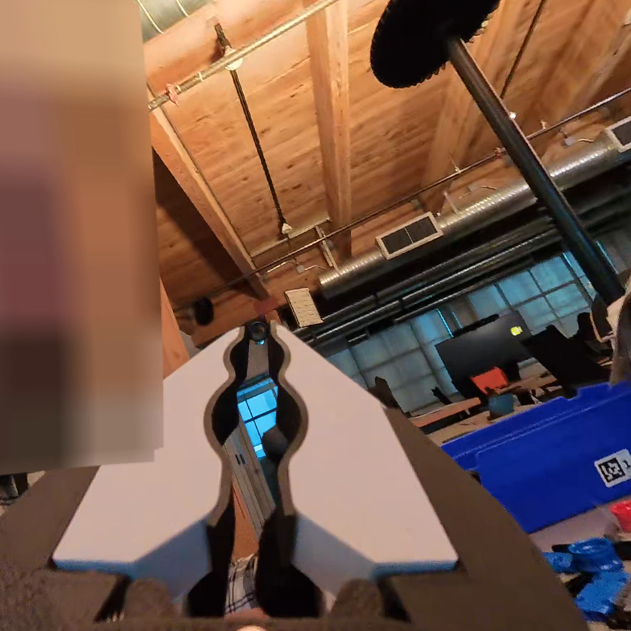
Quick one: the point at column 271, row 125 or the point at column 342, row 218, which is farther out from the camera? The point at column 342, row 218
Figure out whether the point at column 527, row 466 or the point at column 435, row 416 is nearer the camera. The point at column 527, row 466
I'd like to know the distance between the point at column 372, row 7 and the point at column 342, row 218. About 1.97 m
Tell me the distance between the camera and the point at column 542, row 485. About 0.49 m
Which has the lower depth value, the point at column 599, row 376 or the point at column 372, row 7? The point at column 599, row 376
